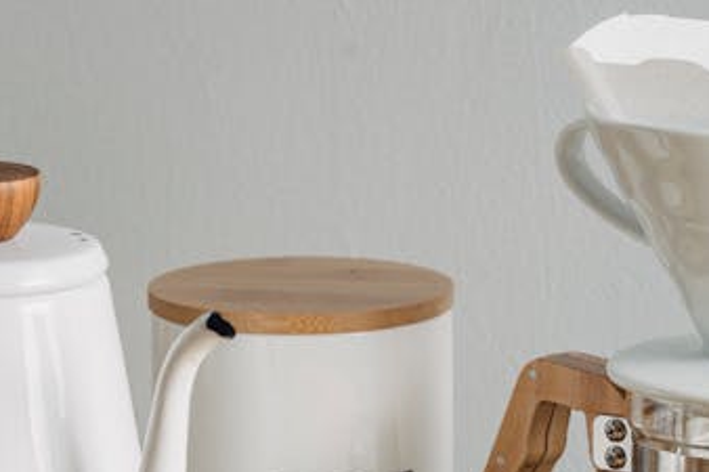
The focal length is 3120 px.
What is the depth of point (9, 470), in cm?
100.2
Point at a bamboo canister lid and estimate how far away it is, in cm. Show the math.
Position in the image: (303, 294)
Edges: (147, 294), (449, 294)
Span in pixels = 449 - 147 = 302 px
Real span ≈ 11.4 cm
Depth = focal length × real span / span in pixels = 3120 × 11.4 / 302 = 117.8 cm
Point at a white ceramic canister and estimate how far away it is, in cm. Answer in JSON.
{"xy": [319, 462], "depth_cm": 115.0}
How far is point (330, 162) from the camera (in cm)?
138.0
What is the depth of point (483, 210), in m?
1.36
